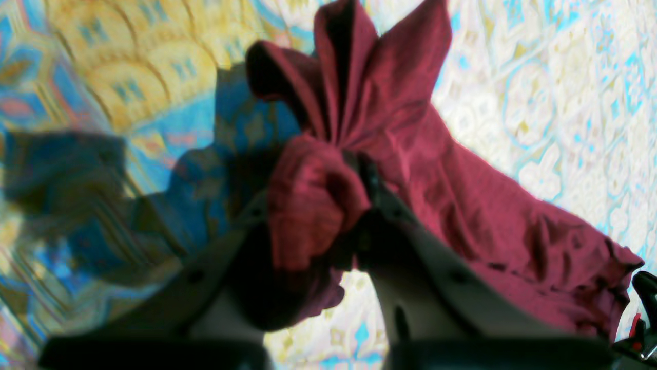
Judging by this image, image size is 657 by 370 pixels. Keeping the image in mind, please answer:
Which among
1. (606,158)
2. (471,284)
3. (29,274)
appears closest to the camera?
(471,284)

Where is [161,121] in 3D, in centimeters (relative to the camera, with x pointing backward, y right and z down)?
(-14.1, -8.7, -3.4)

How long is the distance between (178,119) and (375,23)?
0.449 feet

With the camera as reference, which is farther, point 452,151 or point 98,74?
point 452,151

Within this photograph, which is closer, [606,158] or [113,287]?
[113,287]

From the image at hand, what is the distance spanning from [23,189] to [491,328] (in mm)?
184

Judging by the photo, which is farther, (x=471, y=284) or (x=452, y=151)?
(x=452, y=151)

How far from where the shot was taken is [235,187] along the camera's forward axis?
6.34 inches

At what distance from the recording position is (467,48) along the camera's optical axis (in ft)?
0.743

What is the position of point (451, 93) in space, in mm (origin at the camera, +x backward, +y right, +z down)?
(-226, 96, -76)

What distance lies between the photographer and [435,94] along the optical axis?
0.718ft

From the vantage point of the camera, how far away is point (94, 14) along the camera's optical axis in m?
0.124

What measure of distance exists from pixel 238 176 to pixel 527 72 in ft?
0.922

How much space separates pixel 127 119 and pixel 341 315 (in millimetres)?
183

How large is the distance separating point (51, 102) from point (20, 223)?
2.23 inches

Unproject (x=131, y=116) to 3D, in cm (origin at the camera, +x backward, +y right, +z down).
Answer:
(-13.5, -9.9, -3.5)

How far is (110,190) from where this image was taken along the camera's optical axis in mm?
136

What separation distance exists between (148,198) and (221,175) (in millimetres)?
37

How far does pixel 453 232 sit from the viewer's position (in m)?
0.231

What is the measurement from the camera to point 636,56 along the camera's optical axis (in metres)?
0.361

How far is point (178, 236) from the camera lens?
0.152 m

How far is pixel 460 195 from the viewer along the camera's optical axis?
22.5cm

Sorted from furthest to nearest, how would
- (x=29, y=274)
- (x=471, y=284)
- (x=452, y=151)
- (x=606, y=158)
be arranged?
(x=606, y=158), (x=452, y=151), (x=29, y=274), (x=471, y=284)
